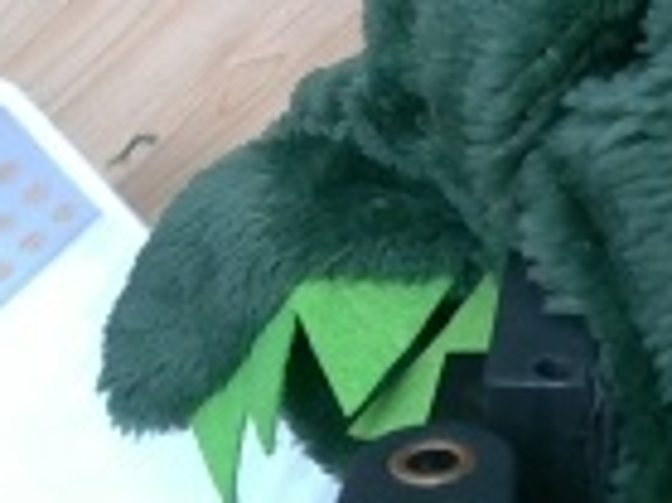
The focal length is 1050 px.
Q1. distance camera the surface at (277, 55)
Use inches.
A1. about 16.0 inches

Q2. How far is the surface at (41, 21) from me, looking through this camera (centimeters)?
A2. about 44.8 centimeters

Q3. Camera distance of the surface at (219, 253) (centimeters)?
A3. about 11.6 centimeters

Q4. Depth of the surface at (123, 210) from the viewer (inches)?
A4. about 12.2 inches

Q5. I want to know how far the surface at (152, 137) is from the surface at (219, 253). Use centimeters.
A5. about 30.2 centimeters

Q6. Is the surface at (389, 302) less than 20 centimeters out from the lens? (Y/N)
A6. Y

